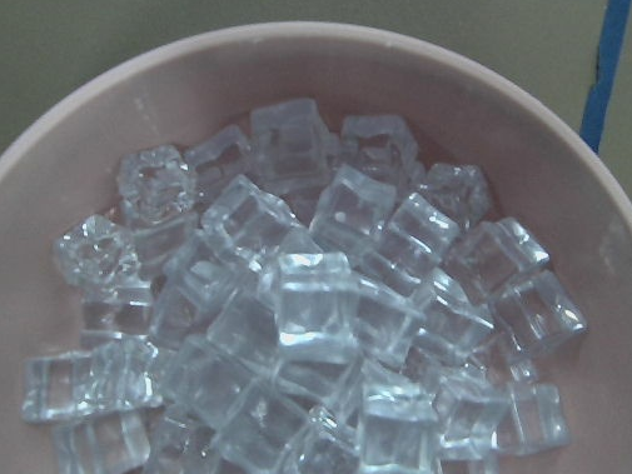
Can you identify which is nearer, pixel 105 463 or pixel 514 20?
pixel 105 463

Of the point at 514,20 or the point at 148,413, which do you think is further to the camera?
the point at 514,20

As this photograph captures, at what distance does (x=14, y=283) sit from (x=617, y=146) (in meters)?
0.234

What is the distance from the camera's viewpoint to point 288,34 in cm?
13.8

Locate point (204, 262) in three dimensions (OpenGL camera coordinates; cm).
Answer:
(-3.7, -0.8, -19.2)

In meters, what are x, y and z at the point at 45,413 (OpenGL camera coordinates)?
(-0.086, -0.056, -0.188)

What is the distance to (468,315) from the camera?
0.632 ft

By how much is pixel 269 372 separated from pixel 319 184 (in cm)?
6.2

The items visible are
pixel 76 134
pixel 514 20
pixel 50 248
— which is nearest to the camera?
pixel 76 134

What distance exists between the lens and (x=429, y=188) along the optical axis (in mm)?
193

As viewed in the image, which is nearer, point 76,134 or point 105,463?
point 76,134

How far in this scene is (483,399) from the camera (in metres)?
0.185

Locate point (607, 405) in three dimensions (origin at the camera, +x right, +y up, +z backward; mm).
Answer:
(90, -52, -180)

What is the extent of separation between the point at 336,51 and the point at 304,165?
0.164 feet

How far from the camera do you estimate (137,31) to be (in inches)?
9.01

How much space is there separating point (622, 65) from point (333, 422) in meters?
0.187

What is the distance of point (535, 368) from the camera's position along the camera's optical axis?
0.657 feet

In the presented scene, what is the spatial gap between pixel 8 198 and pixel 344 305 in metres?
0.090

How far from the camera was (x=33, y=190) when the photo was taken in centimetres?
15.5

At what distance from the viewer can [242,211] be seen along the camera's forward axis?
18.7cm

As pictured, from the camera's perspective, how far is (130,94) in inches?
5.76

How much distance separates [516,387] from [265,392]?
8.4 centimetres

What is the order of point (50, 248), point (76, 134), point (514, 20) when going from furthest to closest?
point (514, 20), point (50, 248), point (76, 134)
